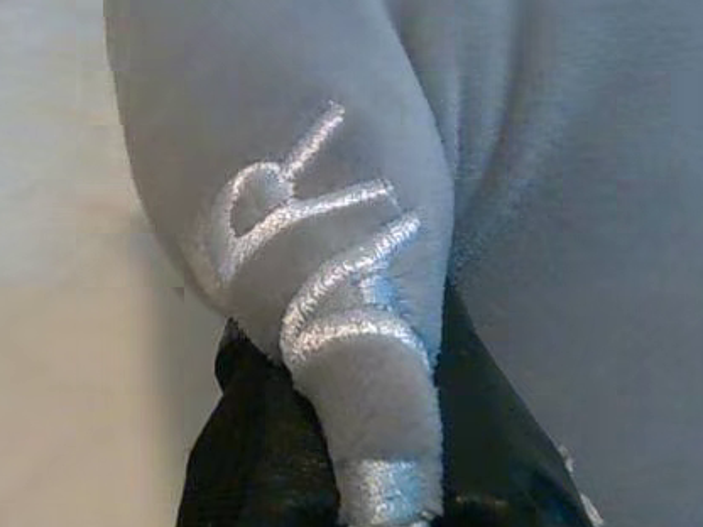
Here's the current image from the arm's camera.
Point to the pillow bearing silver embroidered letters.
310,242
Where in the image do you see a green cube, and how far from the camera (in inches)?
This image doesn't seem to have a green cube in it.
